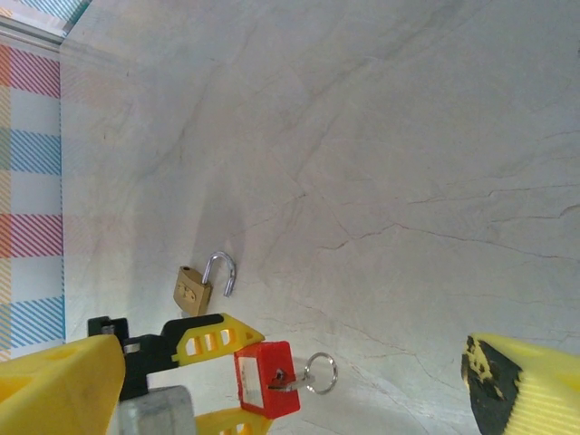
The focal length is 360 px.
If you compare the white label and the small brass padlock, the one nearest the gripper jaws is the white label.
To grasp the metal shackle, the jaws have to slide left.
The distance between the lens and the metal shackle is 36.7 centimetres.
